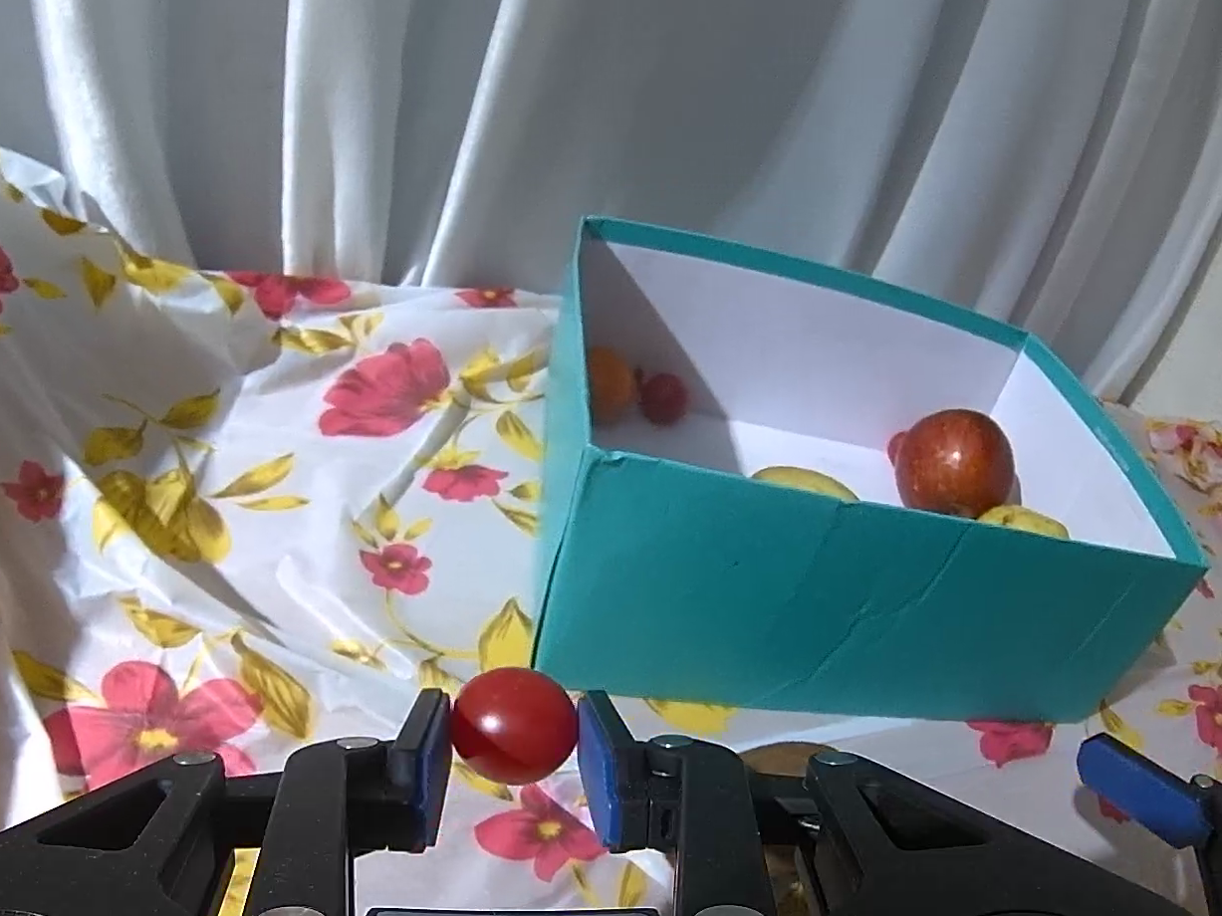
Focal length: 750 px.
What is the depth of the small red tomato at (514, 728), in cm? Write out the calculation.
Actual size ≈ 2.2 cm
Endpoints: (514, 667), (514, 786)
Size in the image = 786 − 667 = 119 px
Depth = focal length × actual size / size in the image = 750 × 2.2 / 119 = 13.9 cm
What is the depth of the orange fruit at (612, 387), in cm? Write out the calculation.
Actual size ≈ 3.9 cm
Endpoints: (609, 348), (616, 420)
Size in the image = √((616 − 609)² + (420 − 348)²) = 72 px
Depth = focal length × actual size / size in the image = 750 × 3.9 / 72 = 40.6 cm
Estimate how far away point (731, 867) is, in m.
0.07
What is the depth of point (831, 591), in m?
0.23
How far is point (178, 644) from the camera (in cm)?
25.6
